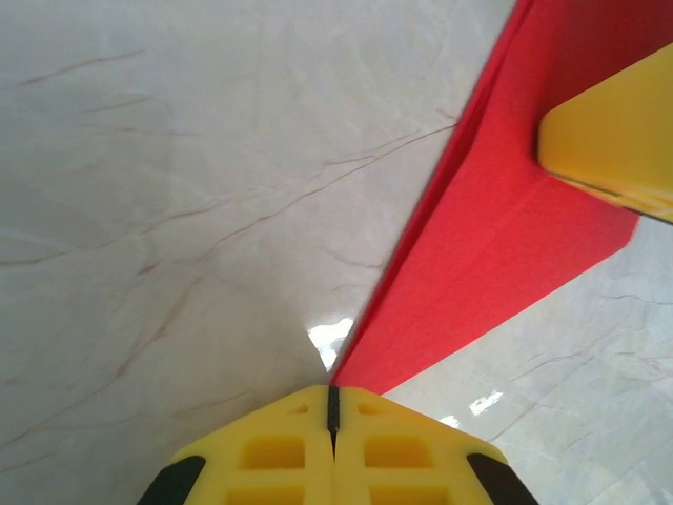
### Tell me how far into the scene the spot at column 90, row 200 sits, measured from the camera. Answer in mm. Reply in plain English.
I'd estimate 64 mm.

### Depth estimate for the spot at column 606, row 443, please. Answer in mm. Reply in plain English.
176 mm.

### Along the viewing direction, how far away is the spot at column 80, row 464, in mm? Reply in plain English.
It's roughly 71 mm from the lens.

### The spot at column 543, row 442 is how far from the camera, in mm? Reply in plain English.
About 149 mm.

